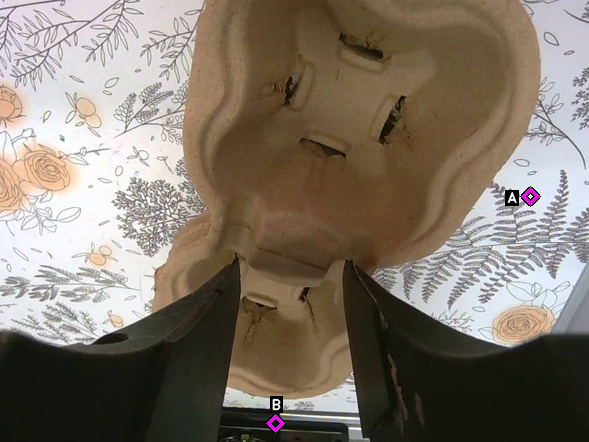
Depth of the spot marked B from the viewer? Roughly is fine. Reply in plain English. It's about 35 centimetres away.
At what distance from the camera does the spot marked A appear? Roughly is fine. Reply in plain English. The spot marked A sits about 20 centimetres away.
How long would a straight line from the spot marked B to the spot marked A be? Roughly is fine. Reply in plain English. I get 30 centimetres.
